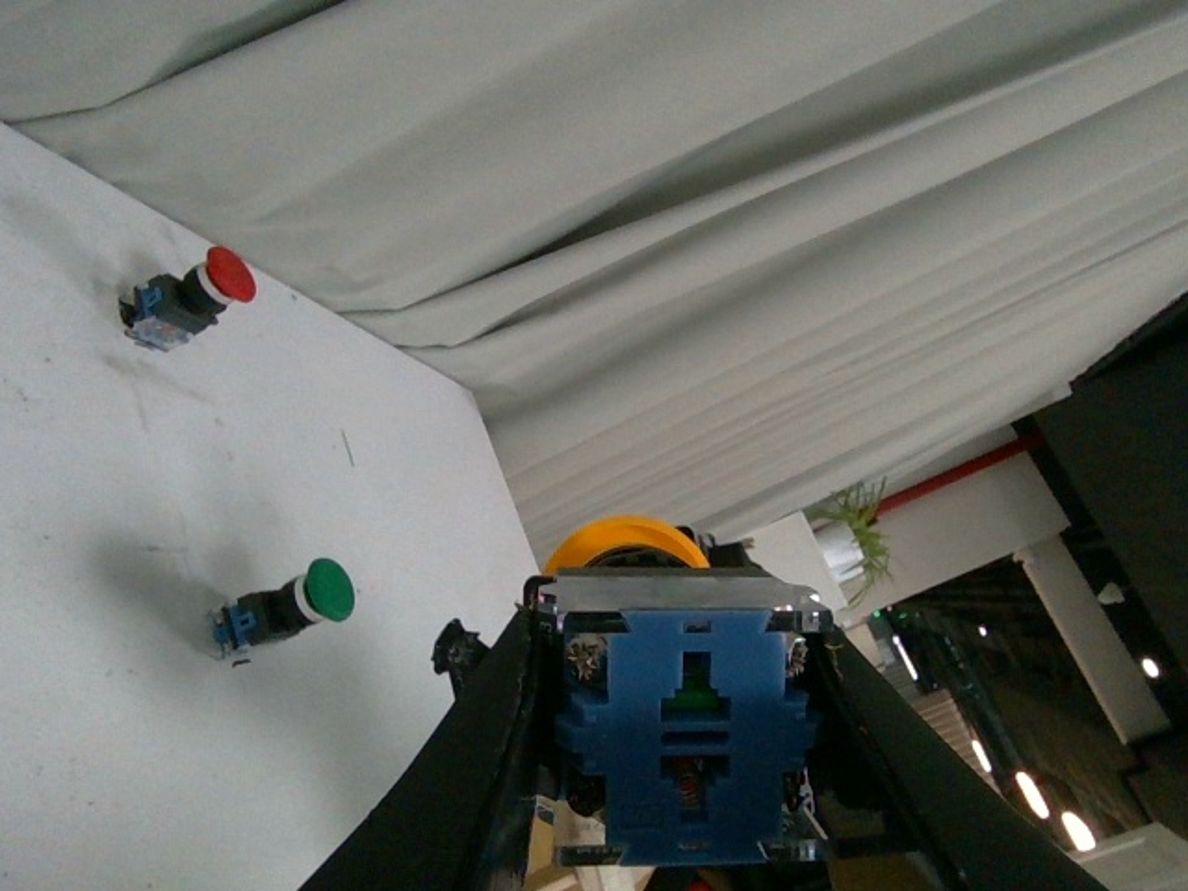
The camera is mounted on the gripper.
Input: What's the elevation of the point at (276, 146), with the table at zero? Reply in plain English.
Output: It's 11.8 cm up.
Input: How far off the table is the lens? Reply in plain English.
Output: The camera is at 30.7 cm.
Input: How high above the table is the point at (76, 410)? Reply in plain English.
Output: It's 0.0 cm up.
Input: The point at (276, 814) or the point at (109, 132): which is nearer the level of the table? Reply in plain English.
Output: It's the point at (276, 814).
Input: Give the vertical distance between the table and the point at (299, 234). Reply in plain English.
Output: Its height is 6.6 cm.
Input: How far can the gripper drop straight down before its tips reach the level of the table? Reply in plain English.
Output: I'd estimate 28.8 cm.
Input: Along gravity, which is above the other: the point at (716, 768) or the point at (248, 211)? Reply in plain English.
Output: The point at (716, 768) is higher.
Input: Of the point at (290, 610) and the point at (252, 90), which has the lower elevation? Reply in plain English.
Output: It's the point at (290, 610).
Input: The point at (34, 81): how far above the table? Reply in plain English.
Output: Its height is 4.8 cm.
